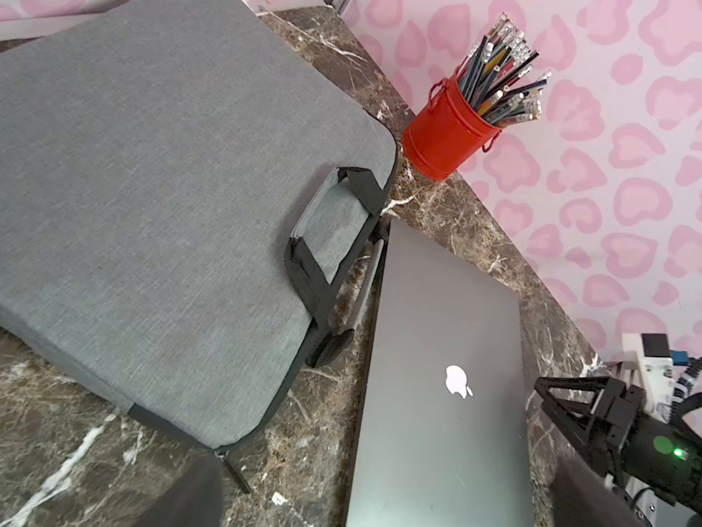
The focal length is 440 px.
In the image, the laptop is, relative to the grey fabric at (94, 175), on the right.
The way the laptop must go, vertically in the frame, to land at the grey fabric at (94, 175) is up.
